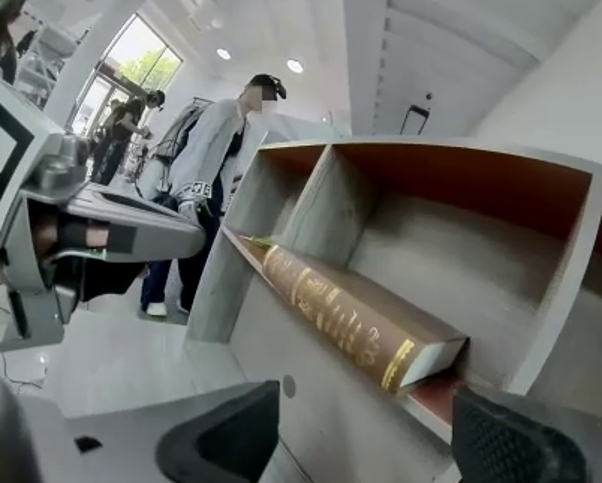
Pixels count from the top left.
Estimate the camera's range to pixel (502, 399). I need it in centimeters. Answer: around 4.0 centimeters
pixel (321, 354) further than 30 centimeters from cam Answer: yes
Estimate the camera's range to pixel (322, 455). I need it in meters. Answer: around 0.292 meters
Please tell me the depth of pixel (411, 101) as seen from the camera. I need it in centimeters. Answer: around 206.7 centimeters
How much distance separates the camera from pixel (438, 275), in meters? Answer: around 0.256 meters
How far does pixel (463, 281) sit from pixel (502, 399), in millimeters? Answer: around 232 millimeters
